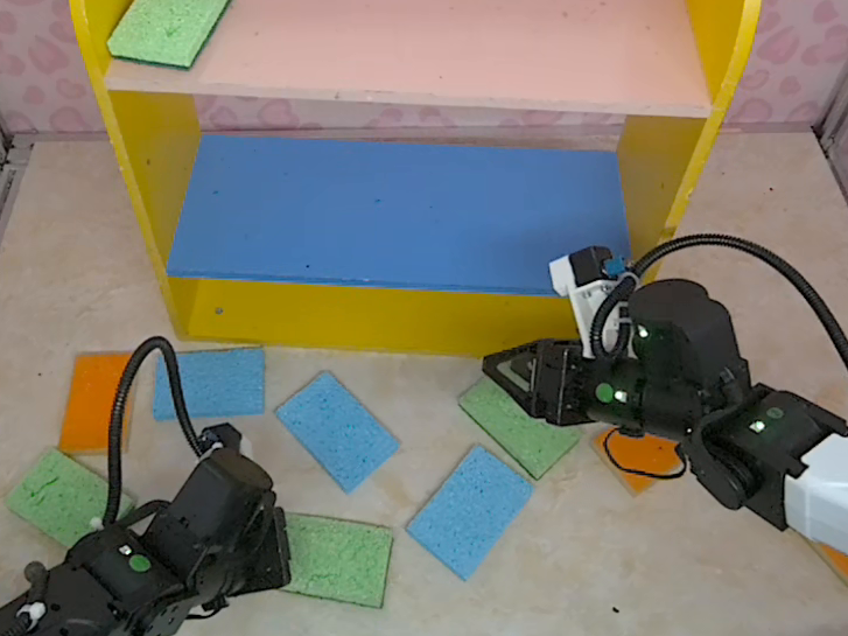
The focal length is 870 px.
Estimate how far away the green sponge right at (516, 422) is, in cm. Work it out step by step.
Endpoints: (473, 383), (560, 460)
True size ≈ 12.0 cm
Size in the image = √((560 − 473)² + (460 − 383)²) = 116 px
Depth = focal length × true size ÷ size in the image = 870 × 12.0 ÷ 116 = 90.0 cm
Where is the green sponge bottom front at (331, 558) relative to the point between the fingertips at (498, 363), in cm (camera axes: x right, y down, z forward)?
-15.5, 19.6, 4.2
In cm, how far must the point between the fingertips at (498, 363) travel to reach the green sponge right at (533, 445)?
16.5
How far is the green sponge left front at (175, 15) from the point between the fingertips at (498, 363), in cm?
41.9
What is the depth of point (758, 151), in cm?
121.0
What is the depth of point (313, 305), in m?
1.04
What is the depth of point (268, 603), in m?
0.84
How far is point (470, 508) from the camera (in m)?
0.88
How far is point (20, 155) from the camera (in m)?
1.24
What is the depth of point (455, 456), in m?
0.93
